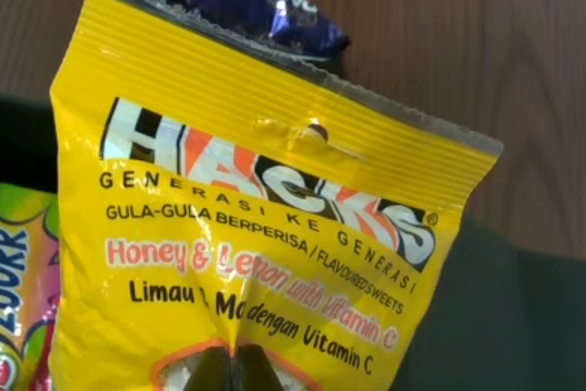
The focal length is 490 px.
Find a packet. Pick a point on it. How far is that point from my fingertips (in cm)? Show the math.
Where the fingertips would meet: at (223, 384), depth ≈ 9.5 cm
Packet: at (264, 191), depth ≈ 11.0 cm
Forward = object depth − fingertip depth = 11.0 − 9.5 = 1.5 cm
Right of the fingertips ≈ 0.9 cm
Down from the fingertips ≈ -3.8 cm
Straight-line distance = √(forward² + right² + down²) = √(1.5² + 0.9² + (-3.8)²) = 4.2 cm
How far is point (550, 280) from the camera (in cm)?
31.9
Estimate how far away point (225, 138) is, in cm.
11.2
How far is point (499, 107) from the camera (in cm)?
34.6
